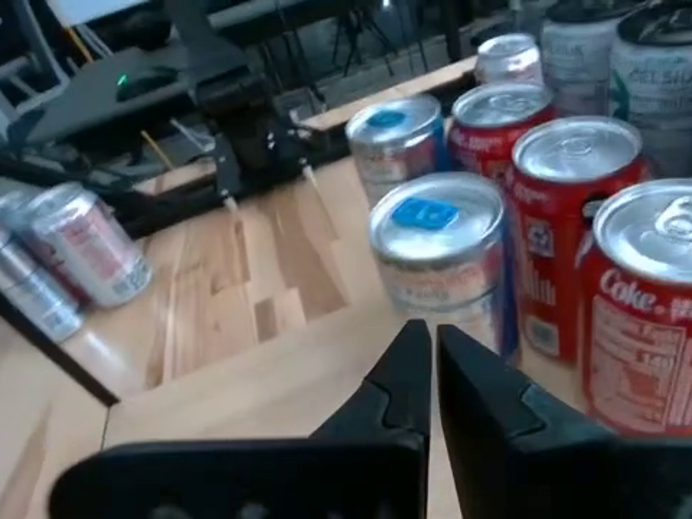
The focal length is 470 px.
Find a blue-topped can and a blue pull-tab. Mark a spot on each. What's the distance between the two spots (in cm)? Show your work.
Blue-topped can: pixel (394, 130), depth ≈ 23.9 cm
Blue pull-tab: pixel (428, 215), depth ≈ 17.5 cm
Gap in the image plane ≈ 5.1 cm
Depth gap = 23.9 − 17.5 = 6.4 cm
Straight-line distance = √(gap in the image plane² + depth gap²) = √(5.1² + 6.4²) = 8.2 cm
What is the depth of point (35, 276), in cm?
44.6
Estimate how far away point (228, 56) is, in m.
0.540
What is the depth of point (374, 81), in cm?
327.7
